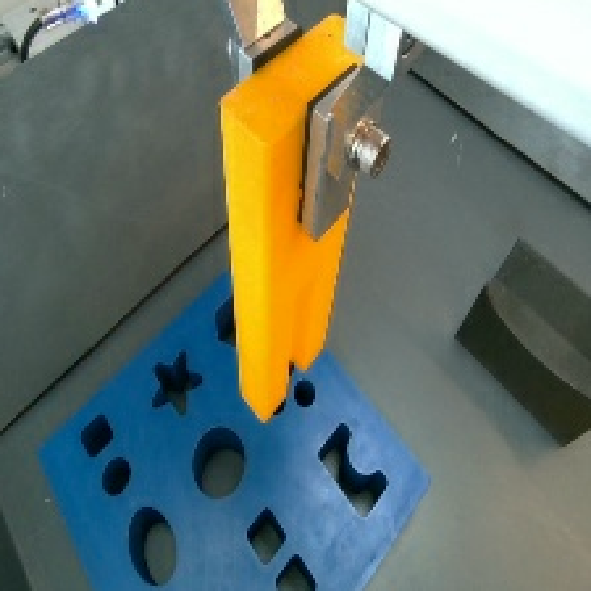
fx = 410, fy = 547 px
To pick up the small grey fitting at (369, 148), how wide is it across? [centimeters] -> Roughly 1.2 cm
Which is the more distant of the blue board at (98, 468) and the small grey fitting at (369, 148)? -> The blue board
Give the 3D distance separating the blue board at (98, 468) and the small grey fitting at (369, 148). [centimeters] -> Roughly 30.9 cm
